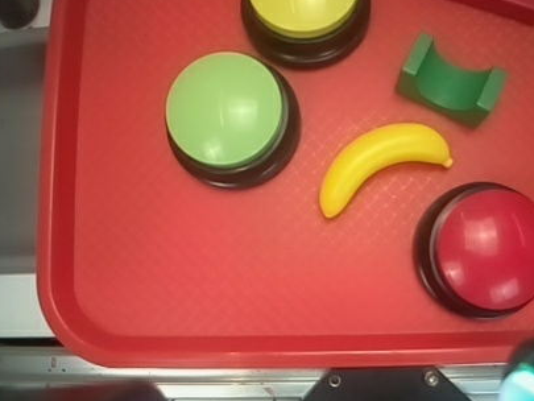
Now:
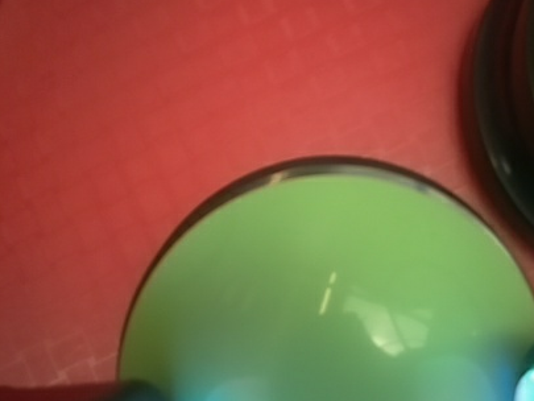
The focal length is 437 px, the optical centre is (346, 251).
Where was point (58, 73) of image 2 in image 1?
[114, 76]
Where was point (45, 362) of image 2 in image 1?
[144, 165]
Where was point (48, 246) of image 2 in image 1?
[132, 129]
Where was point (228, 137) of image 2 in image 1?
[177, 73]
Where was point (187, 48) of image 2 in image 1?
[154, 51]
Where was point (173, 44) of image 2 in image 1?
[148, 52]
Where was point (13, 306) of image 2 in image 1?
[127, 152]
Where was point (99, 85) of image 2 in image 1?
[129, 74]
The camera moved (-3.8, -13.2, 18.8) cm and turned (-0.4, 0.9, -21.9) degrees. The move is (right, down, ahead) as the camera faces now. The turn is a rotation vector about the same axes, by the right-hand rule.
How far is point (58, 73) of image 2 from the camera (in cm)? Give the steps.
In image 1: (114, 76)
Lens distortion: too large to triangulate
Estimated depth ~ 10.0 cm
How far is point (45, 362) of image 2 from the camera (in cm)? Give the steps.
In image 1: (144, 165)
Lens distortion: too large to triangulate
Estimated depth ~ 9.6 cm
